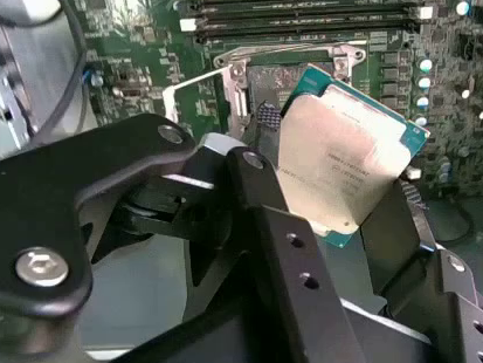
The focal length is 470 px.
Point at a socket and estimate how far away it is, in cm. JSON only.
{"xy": [263, 86], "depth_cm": 32.2}
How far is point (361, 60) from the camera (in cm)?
31.6
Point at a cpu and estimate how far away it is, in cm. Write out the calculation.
Pixel: (345, 163)
Edge pixels: (280, 126), (386, 190)
Span in the image = √((386 − 280)² + (190 − 126)²) = 124 px
True span ≈ 4.1 cm
Depth = focal length × true span / span in the image = 470 × 4.1 / 124 = 15.5 cm
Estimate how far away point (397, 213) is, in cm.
14.4
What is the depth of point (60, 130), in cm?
35.7
